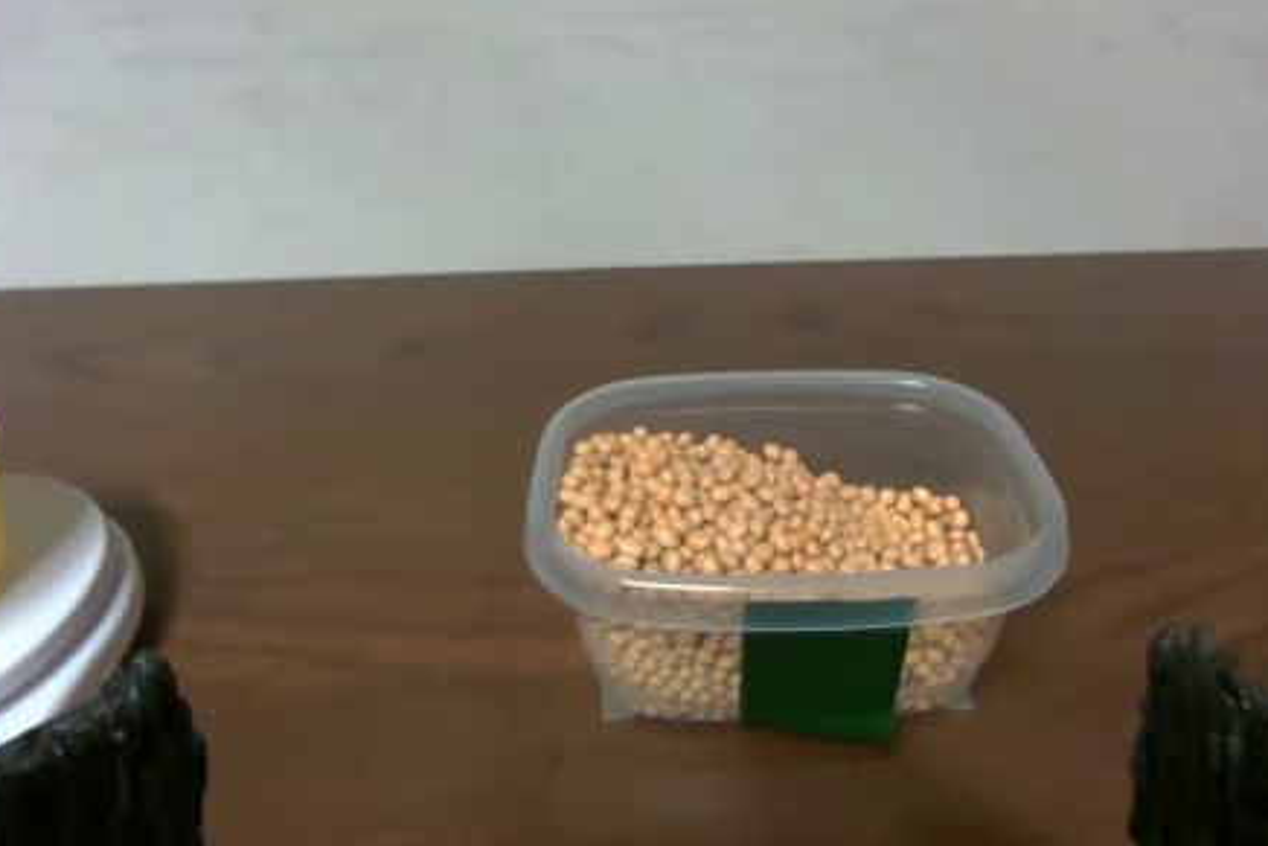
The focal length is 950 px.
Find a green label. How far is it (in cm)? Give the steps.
Pixel: (821, 667)
Opposite edges: (743, 671), (900, 671)
Apparent size = 900 - 743 = 157 px
Real size ≈ 4.4 cm
Distance from the camera = focal length · real size / apparent size = 950 · 4.4 / 157 = 26.6 cm
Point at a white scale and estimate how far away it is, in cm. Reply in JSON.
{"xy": [27, 655], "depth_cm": 28.4}
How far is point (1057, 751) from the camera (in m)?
0.286
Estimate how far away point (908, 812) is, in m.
0.270
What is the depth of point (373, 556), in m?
0.378
